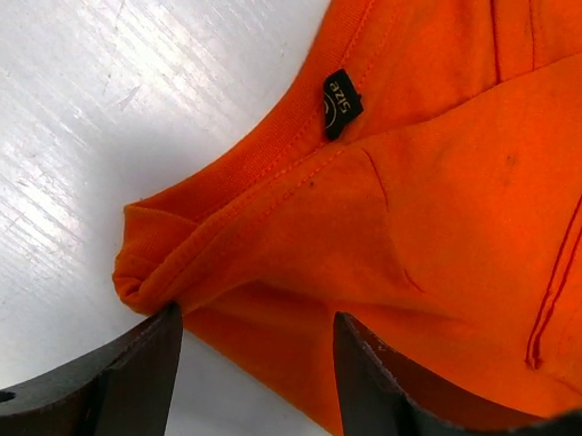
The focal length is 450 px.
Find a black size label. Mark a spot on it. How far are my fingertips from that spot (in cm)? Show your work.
Where the fingertips would meet: pixel (256, 319), depth ≈ 14.9 cm
Black size label: pixel (340, 103), depth ≈ 15.1 cm
Ahead = object depth − fingertip depth = 15.1 − 14.9 = 0.2 cm
Right of the fingertips ≈ 2.8 cm
Down from the fingertips ≈ -7.3 cm
Straight-line distance = √(ahead² + right² + down²) = √(0.2² + 2.8² + (-7.3)²) = 7.8 cm
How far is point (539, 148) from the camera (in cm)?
18.2
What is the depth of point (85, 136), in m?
0.142
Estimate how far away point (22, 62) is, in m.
0.133
